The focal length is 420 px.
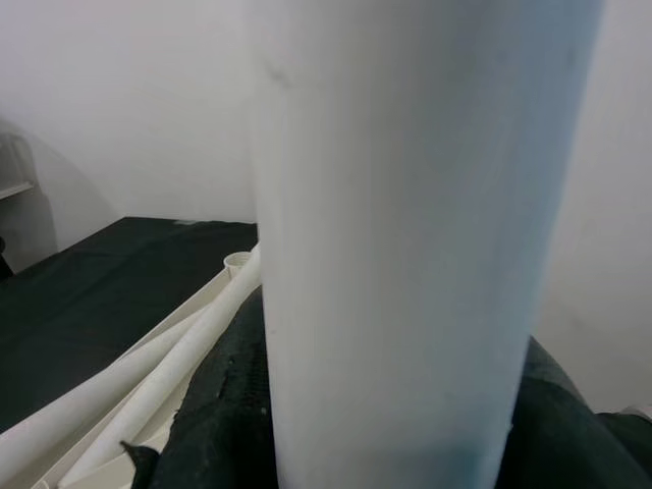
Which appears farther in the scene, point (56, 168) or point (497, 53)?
point (56, 168)

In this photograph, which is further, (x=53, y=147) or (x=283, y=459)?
(x=53, y=147)

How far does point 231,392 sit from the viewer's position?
6.1 cm

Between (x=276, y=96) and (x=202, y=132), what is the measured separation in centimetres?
82.0

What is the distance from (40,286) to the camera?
0.750 meters

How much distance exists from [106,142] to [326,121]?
3.071 feet

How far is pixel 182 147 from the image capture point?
2.691ft

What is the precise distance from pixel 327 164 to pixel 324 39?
0.014 m

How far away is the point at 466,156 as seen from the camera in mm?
46

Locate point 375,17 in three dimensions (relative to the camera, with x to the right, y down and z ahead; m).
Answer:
(0.004, -0.024, 0.042)

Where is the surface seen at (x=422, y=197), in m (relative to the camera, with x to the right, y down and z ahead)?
(0.011, -0.006, 0.048)

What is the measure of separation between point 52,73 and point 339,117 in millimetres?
983

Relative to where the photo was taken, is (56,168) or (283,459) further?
(56,168)

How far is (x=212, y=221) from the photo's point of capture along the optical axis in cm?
89.0

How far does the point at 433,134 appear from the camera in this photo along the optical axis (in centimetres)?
4.5

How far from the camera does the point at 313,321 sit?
0.057 m

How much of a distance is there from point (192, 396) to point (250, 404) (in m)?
0.010

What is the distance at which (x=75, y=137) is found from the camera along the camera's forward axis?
0.837 meters

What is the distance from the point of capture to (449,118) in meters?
0.044

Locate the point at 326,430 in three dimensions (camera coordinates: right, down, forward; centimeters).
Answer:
(-0.1, 2.6, 5.7)

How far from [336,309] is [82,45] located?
0.943 metres

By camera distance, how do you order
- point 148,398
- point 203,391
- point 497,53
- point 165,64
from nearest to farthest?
point 497,53, point 203,391, point 148,398, point 165,64

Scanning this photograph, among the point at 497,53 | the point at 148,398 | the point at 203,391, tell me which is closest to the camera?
the point at 497,53
